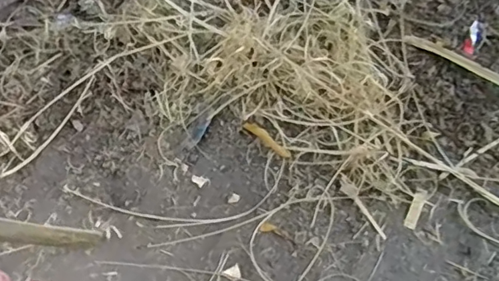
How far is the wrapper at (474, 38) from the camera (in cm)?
91.7
